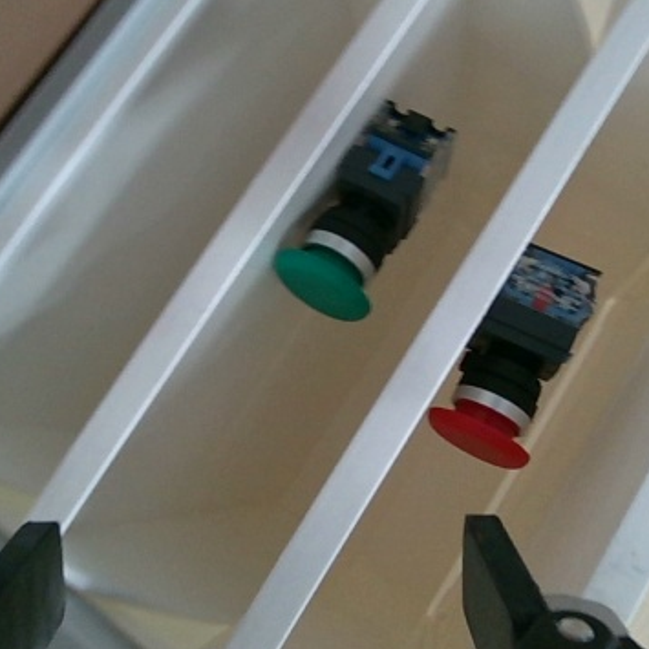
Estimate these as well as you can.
> Is the gripper horizontally offset to the right of the green-capped button at (361, 233)? Format: JSON
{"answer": false}
> Centring the red-capped button at (509, 366) horizontally in the frame: does it need to travel right or left? Format: JSON
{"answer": "left"}
> Vertically in the frame, which direction is the green-capped button at (361, 233) from the red-capped button at (509, 366): down or up? Format: JSON
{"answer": "up"}
